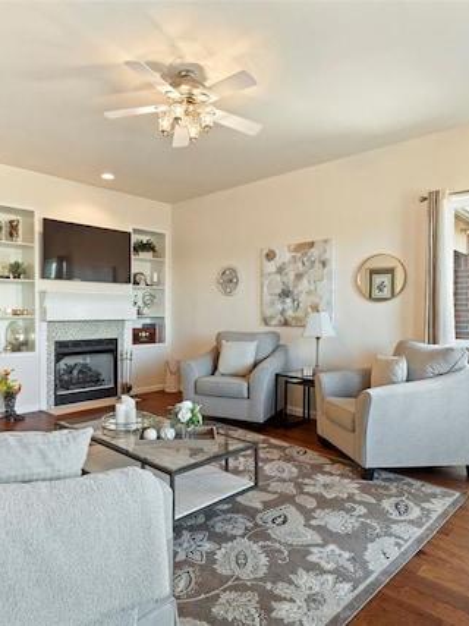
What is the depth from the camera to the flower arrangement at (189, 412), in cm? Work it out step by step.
Edges: (171, 414), (202, 414)
Real size across the view ~ 19.7 cm
Size in the image = 202 - 171 = 31 px
Focal length ~ 420 px
Depth = focal length * real size / size in the image = 420 * 19.7 / 31 = 266.9 cm
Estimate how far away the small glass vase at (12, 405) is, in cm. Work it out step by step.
Edges: (7, 392), (15, 422)
Real size across the view ~ 32.6 cm
Size in the image = sqrt((15 - 7)**2 + (422 - 392)**2) = 31 px
Depth = focal length * real size / size in the image = 420 * 32.6 / 31 = 441.7 cm
